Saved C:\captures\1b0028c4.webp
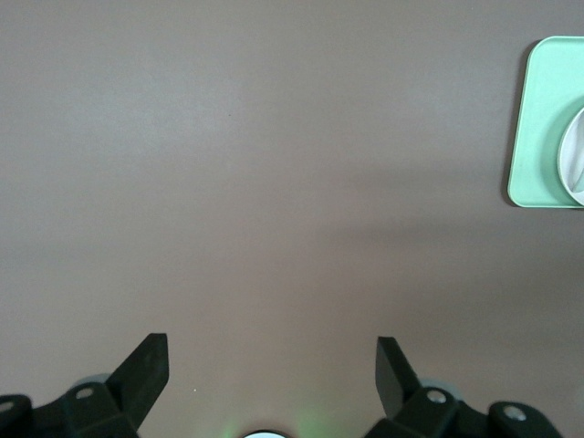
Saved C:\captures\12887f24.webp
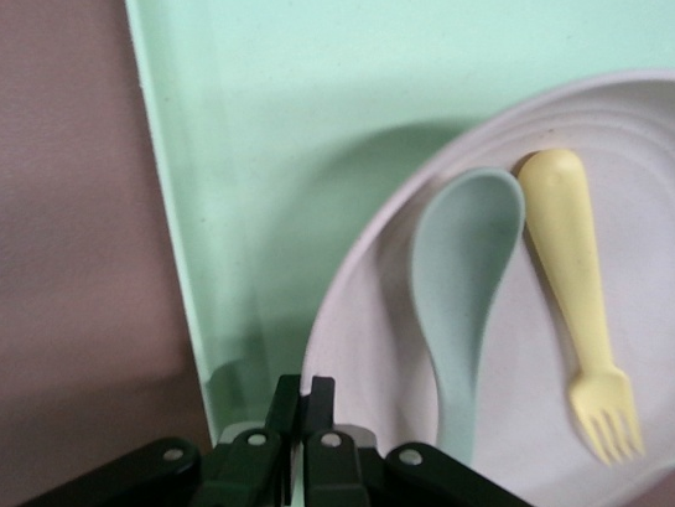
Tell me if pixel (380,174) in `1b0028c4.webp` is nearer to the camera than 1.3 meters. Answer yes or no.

Yes

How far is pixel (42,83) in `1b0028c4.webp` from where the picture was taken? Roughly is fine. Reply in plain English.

Pixel (42,83) in `1b0028c4.webp` appears at a camera distance of 0.54 meters.

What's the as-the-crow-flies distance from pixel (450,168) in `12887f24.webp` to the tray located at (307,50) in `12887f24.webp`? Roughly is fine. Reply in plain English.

In the real scene, pixel (450,168) in `12887f24.webp` and the tray located at (307,50) in `12887f24.webp` are separated by 0.06 meters, point to point.

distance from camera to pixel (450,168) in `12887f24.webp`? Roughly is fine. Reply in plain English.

Pixel (450,168) in `12887f24.webp` has a depth from the camera of 0.15 meters.

